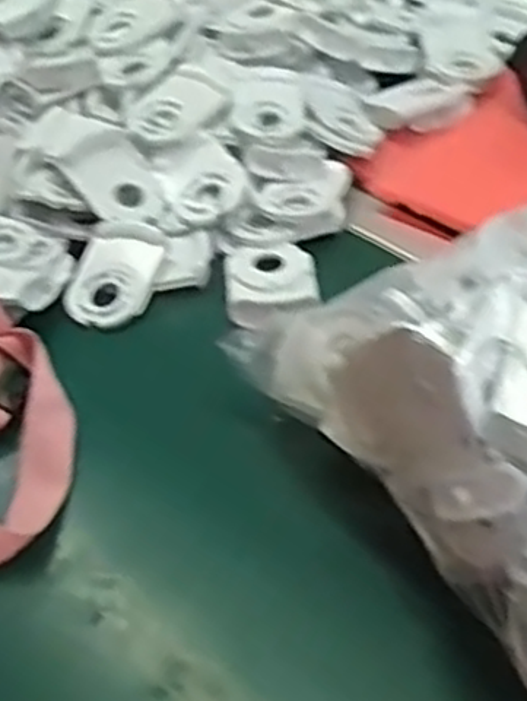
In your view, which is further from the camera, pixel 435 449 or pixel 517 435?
pixel 435 449

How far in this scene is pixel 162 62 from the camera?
29.78 inches

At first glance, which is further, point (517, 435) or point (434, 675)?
point (434, 675)

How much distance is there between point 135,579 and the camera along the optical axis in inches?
18.76

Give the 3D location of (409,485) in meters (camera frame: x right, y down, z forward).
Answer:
(0.071, 0.066, 0.458)

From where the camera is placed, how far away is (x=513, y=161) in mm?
768

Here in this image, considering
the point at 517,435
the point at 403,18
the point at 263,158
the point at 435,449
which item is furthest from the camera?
the point at 403,18

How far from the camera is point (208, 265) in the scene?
65.8 cm

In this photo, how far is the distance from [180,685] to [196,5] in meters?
0.57

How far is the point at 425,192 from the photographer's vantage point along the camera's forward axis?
71.9 centimetres

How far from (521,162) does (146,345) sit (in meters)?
0.35

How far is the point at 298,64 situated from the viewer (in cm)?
79.8

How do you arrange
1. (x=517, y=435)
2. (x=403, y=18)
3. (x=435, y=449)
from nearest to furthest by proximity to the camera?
(x=517, y=435) → (x=435, y=449) → (x=403, y=18)

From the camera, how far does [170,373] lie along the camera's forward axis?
601mm

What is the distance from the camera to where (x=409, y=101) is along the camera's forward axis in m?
0.78

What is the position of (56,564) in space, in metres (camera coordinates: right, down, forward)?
(-0.109, 0.113, 0.481)

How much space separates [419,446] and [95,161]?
0.36m

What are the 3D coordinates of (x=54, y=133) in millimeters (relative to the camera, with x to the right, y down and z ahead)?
(-160, -165, 718)

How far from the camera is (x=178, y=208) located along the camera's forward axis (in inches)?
27.01

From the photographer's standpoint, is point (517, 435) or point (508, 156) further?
point (508, 156)

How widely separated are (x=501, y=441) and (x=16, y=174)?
0.46 metres

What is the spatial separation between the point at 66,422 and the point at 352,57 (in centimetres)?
43.8

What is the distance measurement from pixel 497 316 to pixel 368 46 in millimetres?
466
